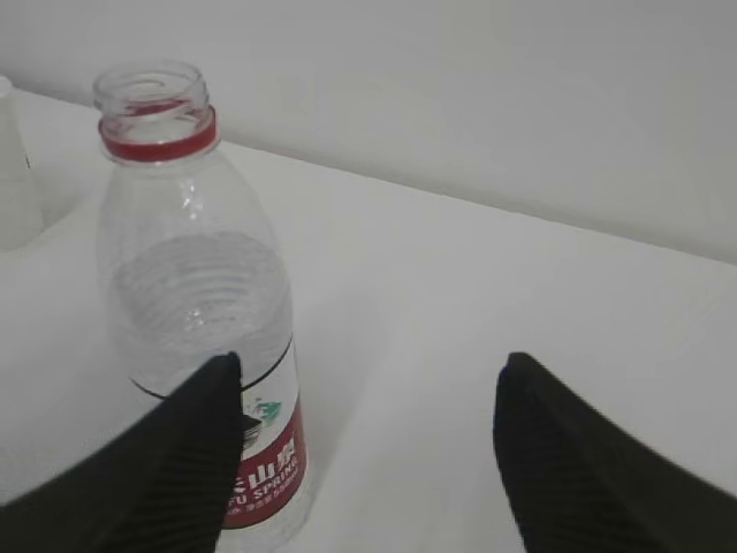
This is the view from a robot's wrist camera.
The range offset of the spot at pixel (x=320, y=51) beyond the spot at pixel (x=356, y=372) is 12 cm.
The estimated depth of the spot at pixel (x=709, y=20) from the camera is 36 cm.
The camera is separated from the bottle seen at (x=197, y=312) by 18 cm.
The estimated depth of the spot at pixel (x=627, y=396) from the camera is 34 cm.
